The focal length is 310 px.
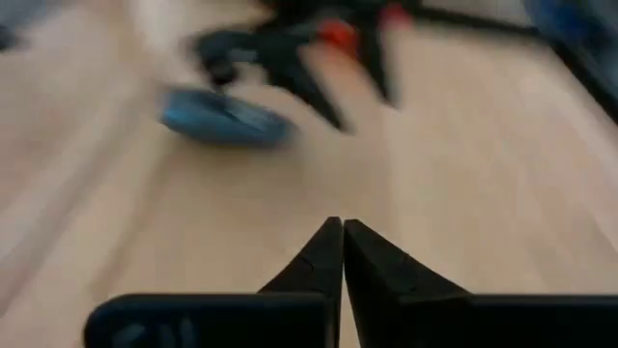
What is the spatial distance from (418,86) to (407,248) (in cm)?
23.7

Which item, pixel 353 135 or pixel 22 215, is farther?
pixel 353 135

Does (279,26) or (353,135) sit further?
(353,135)

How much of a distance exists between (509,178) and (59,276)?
391 mm

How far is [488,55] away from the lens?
0.48 meters

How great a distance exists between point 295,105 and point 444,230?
0.637ft

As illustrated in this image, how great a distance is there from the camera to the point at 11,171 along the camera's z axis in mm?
243

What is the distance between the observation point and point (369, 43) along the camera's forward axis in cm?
23.6

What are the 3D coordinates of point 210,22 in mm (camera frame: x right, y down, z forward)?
(-140, -212, 431)

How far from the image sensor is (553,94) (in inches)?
17.19

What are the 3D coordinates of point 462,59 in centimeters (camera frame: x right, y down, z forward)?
(22.3, -17.3, 46.4)

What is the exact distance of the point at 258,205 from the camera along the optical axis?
0.840 ft

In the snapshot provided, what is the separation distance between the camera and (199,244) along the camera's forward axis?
0.747ft

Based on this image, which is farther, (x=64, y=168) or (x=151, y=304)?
(x=64, y=168)

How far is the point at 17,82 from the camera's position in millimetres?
307

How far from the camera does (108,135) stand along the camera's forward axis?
0.28 metres

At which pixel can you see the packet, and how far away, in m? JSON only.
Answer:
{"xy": [227, 121], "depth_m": 0.257}

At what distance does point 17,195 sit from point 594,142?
583 millimetres
